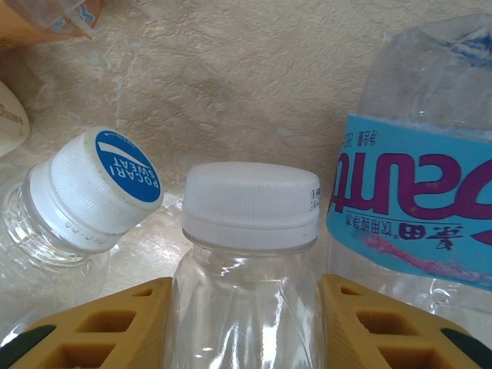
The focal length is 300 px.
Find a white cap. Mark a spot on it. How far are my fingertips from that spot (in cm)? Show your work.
Where the fingertips would meet: pixel (246, 291), depth ≈ 9.4 cm
White cap: pixel (258, 207), depth ≈ 7.3 cm
Ahead = object depth - fingertip depth = 7.3 - 9.4 = -2.1 cm
Right of the fingertips ≈ 0.3 cm
Down from the fingertips ≈ -2.8 cm
Straight-line distance = sqrt(ahead^2 + right^2 + down^2) = sqrt((-2.1)^2 + 0.3^2 + (-2.8)^2) = 3.5 cm
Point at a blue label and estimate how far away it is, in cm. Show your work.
Position in the image: (127, 164)
Edge pixels: (97, 135), (158, 196)
Apparent size = sqrt((158 - 97)^2 + (196 - 135)^2) = 86 px
Physical size ≈ 2.4 cm
Distance from the camera = focal length * physical size / apparent size = 300 * 2.4 / 86 = 8.4 cm
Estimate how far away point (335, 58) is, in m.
0.106
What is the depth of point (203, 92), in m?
0.111
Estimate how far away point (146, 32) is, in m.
0.106
